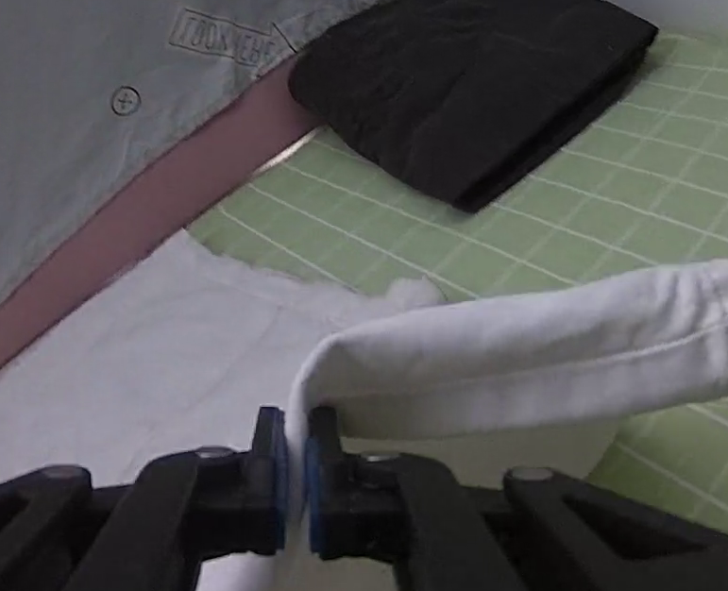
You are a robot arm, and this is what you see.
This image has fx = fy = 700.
How far off is the folded black garment at (476, 83) from the surface at (706, 4)? Answer in a sentence.
The direct distance between the surface at (706, 4) and the folded black garment at (476, 83) works out to 227 mm.
How far off is the surface at (151, 267) from the surface at (430, 9)? Answer in a sentence.
The direct distance between the surface at (430, 9) and the surface at (151, 267) works out to 353 mm.
How far off is the surface at (32, 269) from the surface at (645, 225)? Answer in a sentence.
The direct distance between the surface at (645, 225) and the surface at (32, 269) works out to 495 mm.
